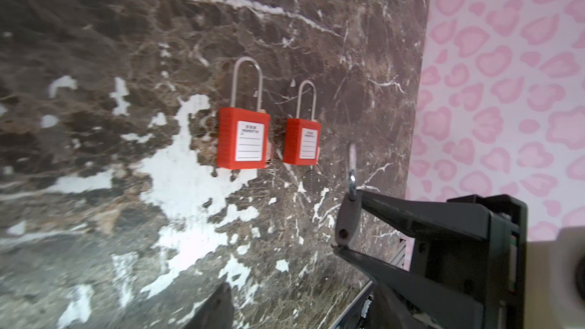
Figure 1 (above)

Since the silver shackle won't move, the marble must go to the right in the image to meet it.
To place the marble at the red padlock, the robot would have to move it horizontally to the right in the image.
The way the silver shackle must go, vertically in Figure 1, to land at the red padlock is down.
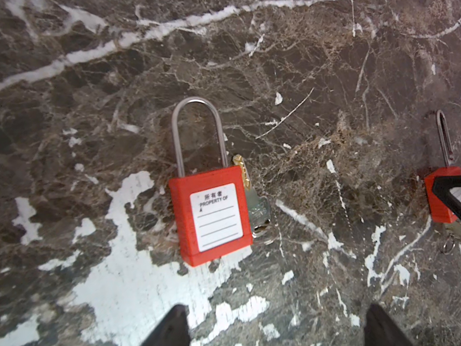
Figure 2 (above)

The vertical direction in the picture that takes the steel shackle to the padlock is down.
